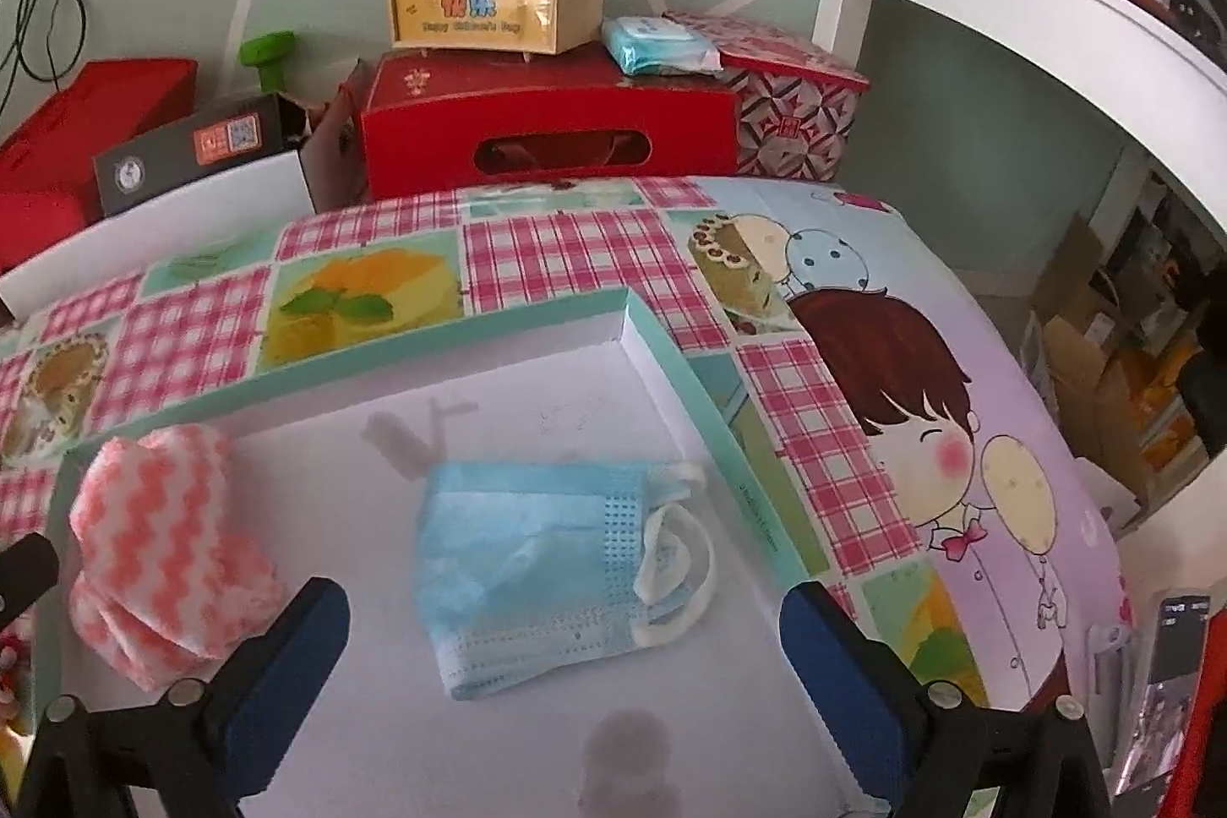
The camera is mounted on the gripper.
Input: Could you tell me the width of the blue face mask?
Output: Somewhere near 6.6 centimeters.
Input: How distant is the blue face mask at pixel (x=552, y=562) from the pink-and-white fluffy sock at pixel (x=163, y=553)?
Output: Approximately 12.2 centimeters.
